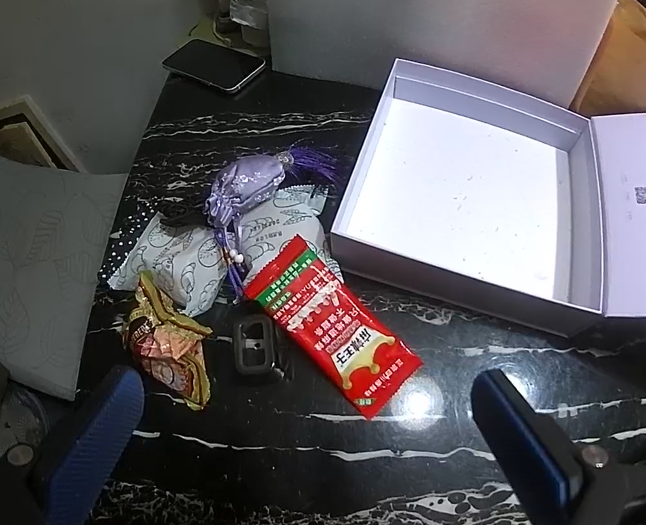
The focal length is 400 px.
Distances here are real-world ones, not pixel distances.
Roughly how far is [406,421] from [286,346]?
0.122m

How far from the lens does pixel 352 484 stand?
0.947 ft

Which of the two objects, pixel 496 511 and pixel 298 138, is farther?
pixel 298 138

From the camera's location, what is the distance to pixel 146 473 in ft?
0.891

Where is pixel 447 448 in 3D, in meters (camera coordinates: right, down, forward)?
(0.109, 0.162, 0.304)

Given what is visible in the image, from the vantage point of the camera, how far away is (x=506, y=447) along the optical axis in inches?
3.35

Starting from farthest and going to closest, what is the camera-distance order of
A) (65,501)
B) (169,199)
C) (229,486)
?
(169,199) → (229,486) → (65,501)

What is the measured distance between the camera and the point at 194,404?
0.302m

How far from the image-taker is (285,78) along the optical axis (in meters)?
0.482

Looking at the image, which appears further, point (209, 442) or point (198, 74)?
point (198, 74)

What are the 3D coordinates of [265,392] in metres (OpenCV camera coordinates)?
(-0.047, 0.109, 0.314)

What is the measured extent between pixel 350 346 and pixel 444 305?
9.7 centimetres

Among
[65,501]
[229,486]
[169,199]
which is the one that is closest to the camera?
[65,501]

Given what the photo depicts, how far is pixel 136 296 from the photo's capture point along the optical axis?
328 millimetres

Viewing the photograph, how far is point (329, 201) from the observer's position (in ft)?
1.308

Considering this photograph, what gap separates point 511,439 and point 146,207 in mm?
390

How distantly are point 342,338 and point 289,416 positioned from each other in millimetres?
79

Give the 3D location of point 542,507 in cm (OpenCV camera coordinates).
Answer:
(4.9, 5.4, 6.4)

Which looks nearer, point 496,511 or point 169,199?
point 496,511

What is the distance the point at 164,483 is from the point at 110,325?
15.1cm

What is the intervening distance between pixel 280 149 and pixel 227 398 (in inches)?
10.71

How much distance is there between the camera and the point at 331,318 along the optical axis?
326mm

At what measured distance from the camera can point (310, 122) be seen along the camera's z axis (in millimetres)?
451
